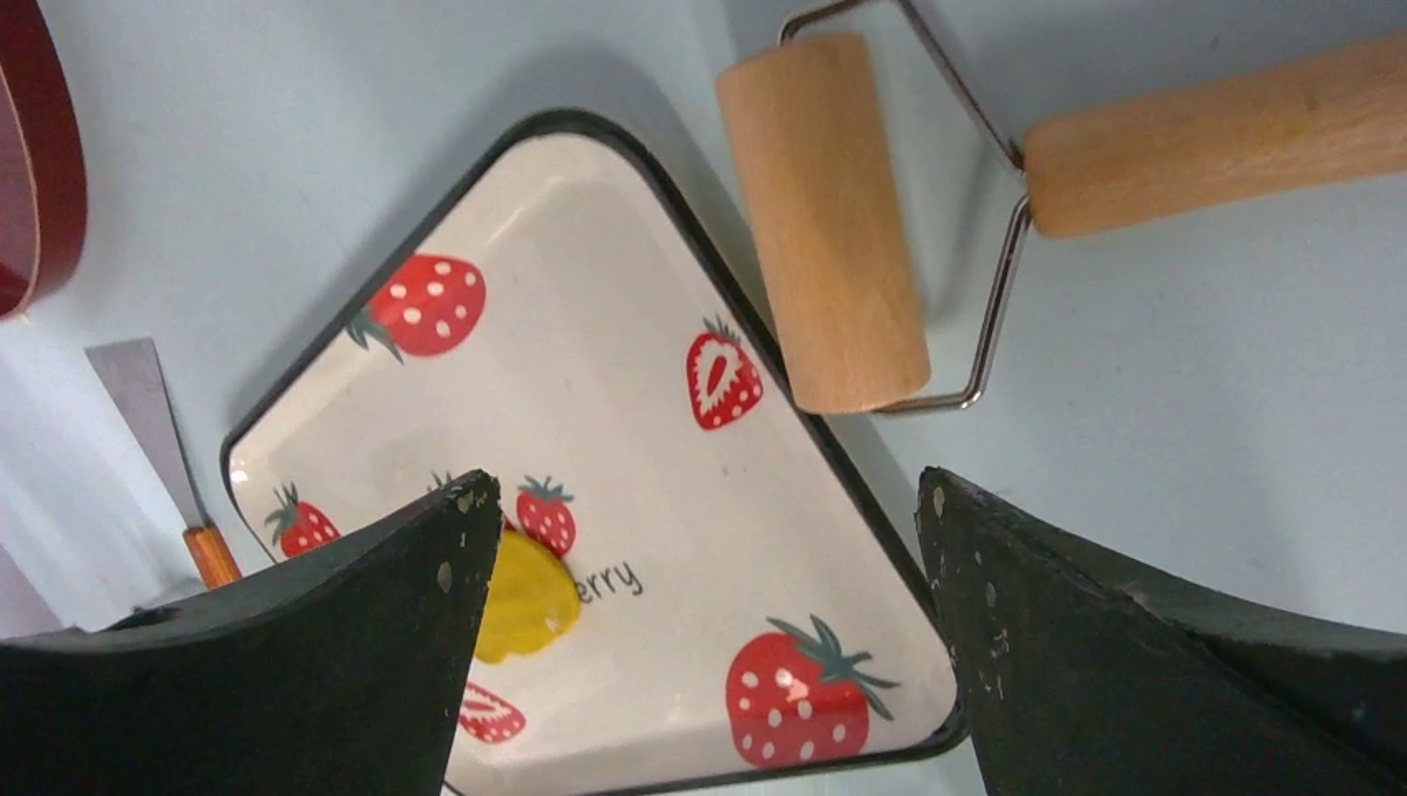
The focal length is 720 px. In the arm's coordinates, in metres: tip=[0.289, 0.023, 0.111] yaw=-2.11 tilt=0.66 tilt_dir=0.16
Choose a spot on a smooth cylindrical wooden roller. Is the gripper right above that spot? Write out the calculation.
Smooth cylindrical wooden roller: pixel (798, 103)
Going straight down, the gripper lands at: (802, 391)
Gap right in the picture ≈ -0.004 m
Gap up in the picture ≈ 0.073 m
Picture right, in the arm's axes = (cos(yaw), sin(yaw)) = (cos(-2.11), sin(-2.11)) = (-0.513, -0.858)
Picture up, in the arm's axes = (-sin(yaw), cos(yaw)) = (0.858, -0.513)
Move = gap right × picture right + gap up × picture up = -0.004 × (-0.513, -0.858) + 0.073 × (0.858, -0.513) = (0.065, -0.034) m
New position = tip + move = (0.289, 0.023) + (0.065, -0.034) = (0.354, -0.011) m
Length of the move = √(0.065² + (-0.034)²) = 0.073 m
Lined up (within 0.02 m)? 0.073 ≥ 0.02, so no
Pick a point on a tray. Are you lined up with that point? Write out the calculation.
Tray: pixel (550, 352)
Going straight down, the gripper lands at: (802, 391)
Gap right in the picture ≈ -0.115 m
Gap up in the picture ≈ -0.016 m, after correcting for the viewing angle (in raw pixels, the point is above the landing spot)
Picture right, in the arm's axes = (cos(yaw), sin(yaw)) = (cos(-2.11), sin(-2.11)) = (-0.513, -0.858)
Picture up, in the arm's axes = (-sin(yaw), cos(yaw)) = (0.858, -0.513)
Move = gap right × picture right + gap up × picture up = -0.115 × (-0.513, -0.858) + (-0.016) × (0.858, -0.513) = (0.045, 0.107) m
New position = tip + move = (0.289, 0.023) + (0.045, 0.107) = (0.334, 0.130) m
Length of the move = √(0.045² + 0.107²) = 0.116 m
Lined up (within 0.02 m)? 0.116 ≥ 0.02, so no
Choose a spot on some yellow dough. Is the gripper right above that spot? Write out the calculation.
Yellow dough: pixel (535, 606)
Going straight down, the gripper lands at: (802, 391)
Gap right in the picture ≈ -0.138 m
Gap up in the picture ≈ -0.147 m
Picture right, in the arm's axes = (cos(yaw), sin(yaw)) = (cos(-2.11), sin(-2.11)) = (-0.513, -0.858)
Picture up, in the arm's axes = (-sin(yaw), cos(yaw)) = (0.858, -0.513)
Move = gap right × picture right + gap up × picture up = -0.138 × (-0.513, -0.858) + (-0.147) × (0.858, -0.513) = (-0.055, 0.194) m
New position = tip + move = (0.289, 0.023) + (-0.055, 0.194) = (0.234, 0.217) m
Length of the move = √((-0.055)² + 0.194²) = 0.202 m
Lined up (within 0.02 m)? 0.202 ≥ 0.02, so no
